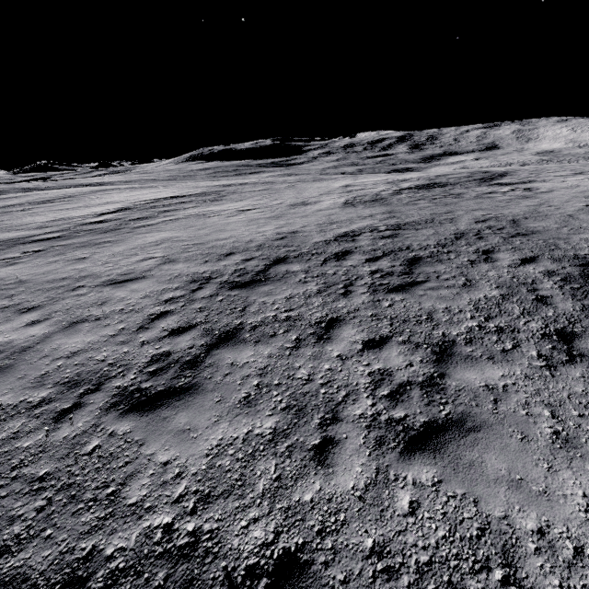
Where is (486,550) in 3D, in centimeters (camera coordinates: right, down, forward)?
(178, 238, 274)

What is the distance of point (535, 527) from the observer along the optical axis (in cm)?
285

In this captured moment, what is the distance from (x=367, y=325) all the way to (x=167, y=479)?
13.8 ft

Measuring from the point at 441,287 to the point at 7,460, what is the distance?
8456 millimetres

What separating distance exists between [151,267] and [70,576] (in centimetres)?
863

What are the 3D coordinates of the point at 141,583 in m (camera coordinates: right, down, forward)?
(-1.44, 2.72, 2.77)

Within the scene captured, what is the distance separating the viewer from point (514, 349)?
504cm

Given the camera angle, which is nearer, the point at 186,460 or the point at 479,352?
the point at 186,460

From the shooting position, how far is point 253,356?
17.9ft

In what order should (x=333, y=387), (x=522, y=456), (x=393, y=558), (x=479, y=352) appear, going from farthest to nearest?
1. (x=479, y=352)
2. (x=333, y=387)
3. (x=522, y=456)
4. (x=393, y=558)

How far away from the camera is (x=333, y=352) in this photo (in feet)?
17.6

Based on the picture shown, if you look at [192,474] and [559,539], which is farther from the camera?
[192,474]

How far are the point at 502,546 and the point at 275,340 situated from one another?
161 inches

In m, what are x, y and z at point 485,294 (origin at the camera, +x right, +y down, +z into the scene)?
(4.34, -0.01, 6.70)

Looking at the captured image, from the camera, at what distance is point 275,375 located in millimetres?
4992

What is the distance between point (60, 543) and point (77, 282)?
8.39 metres

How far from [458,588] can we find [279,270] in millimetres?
7431

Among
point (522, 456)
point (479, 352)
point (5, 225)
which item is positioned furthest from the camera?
point (5, 225)

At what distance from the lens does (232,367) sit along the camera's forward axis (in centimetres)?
525

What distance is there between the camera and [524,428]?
376 centimetres

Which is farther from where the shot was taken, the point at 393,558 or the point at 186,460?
the point at 186,460

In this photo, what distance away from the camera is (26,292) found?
363 inches

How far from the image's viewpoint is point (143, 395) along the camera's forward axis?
192 inches
